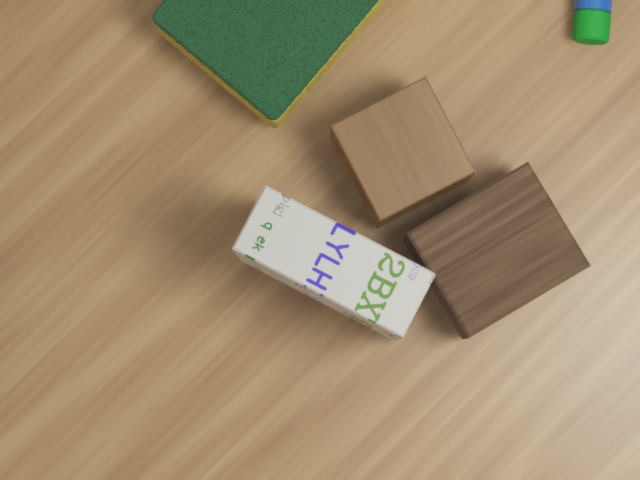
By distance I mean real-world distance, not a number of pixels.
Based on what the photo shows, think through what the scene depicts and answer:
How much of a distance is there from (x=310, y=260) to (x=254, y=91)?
9.4cm

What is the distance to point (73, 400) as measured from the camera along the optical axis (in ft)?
2.636

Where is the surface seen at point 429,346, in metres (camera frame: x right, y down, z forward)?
(0.047, 0.046, 0.805)

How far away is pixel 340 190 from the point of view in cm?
80.9

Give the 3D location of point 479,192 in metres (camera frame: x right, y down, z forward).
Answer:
(0.066, -0.020, 0.768)

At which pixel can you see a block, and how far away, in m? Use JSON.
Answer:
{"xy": [401, 152], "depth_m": 0.766}

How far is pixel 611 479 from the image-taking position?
2.626ft

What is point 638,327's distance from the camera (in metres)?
0.805

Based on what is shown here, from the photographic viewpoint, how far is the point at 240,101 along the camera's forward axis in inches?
31.86

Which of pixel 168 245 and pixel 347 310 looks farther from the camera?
pixel 168 245

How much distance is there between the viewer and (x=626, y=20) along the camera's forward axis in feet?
2.670

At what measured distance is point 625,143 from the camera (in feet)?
2.658

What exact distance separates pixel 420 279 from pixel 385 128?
7.7cm

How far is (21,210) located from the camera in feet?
2.654

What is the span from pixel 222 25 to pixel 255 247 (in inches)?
4.39

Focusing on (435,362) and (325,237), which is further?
(435,362)
